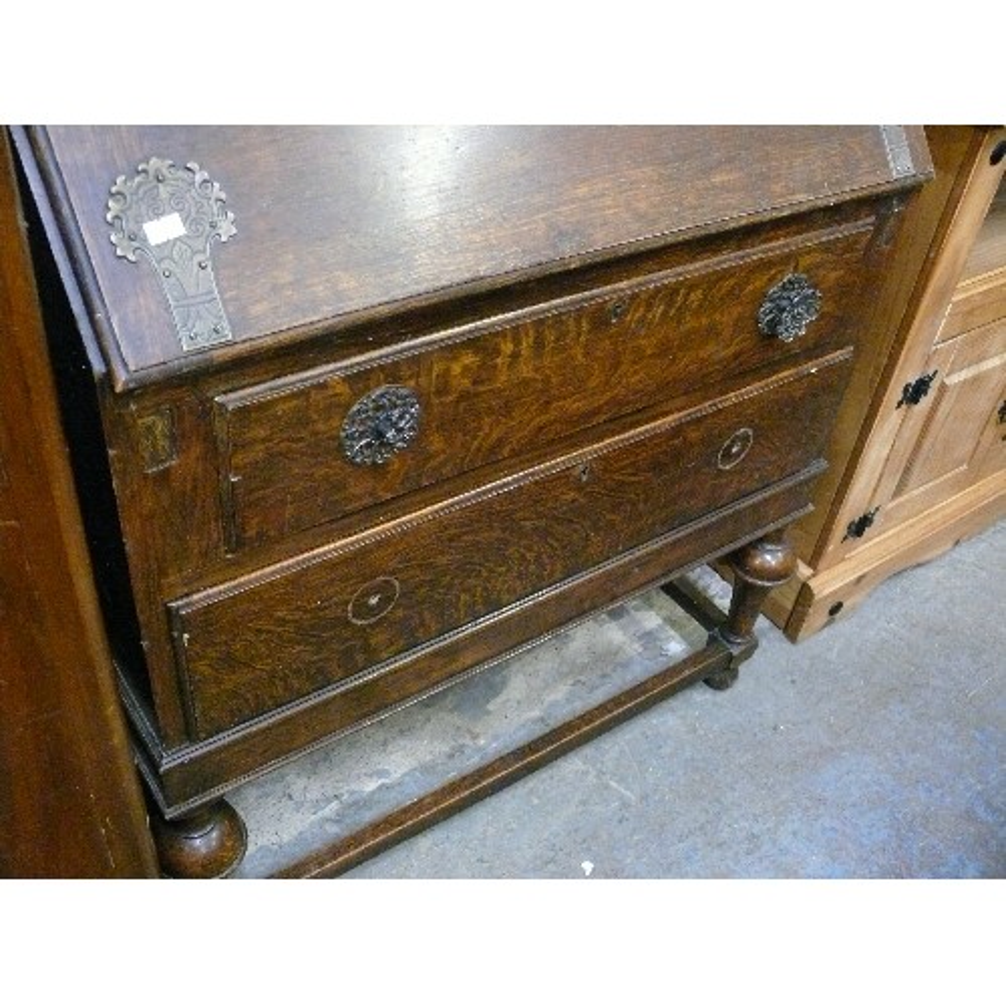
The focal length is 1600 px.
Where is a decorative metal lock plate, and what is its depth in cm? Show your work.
Pixel: (176, 242)
Endpoints: (149, 159), (212, 345)
Apparent span = √((212 − 149)² + (345 − 159)²) = 196 px
Real span ≈ 14.5 cm
Depth = focal length × real span ÷ apparent span = 1600 × 14.5 ÷ 196 = 118.4 cm
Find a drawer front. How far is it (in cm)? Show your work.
Pixel: (483, 548)
Endpoints: (182, 675), (840, 391)
Apparent span = √((840 − 182)² + (675 − 391)²) = 717 px
Real span ≈ 68.0 cm
Depth = focal length × real span ÷ apparent span = 1600 × 68.0 ÷ 717 = 151.7 cm
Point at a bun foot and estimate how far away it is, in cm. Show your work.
Pixel: (200, 842)
Endpoints: (157, 852), (246, 833)
Apparent span = √((246 − 157)² + (852 − 833)²) = 91 px
Real span ≈ 9.1 cm
Depth = focal length × real span ÷ apparent span = 1600 × 9.1 ÷ 91 = 160.0 cm
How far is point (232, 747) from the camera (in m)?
1.47
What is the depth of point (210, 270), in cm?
120.1
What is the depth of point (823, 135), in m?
1.50
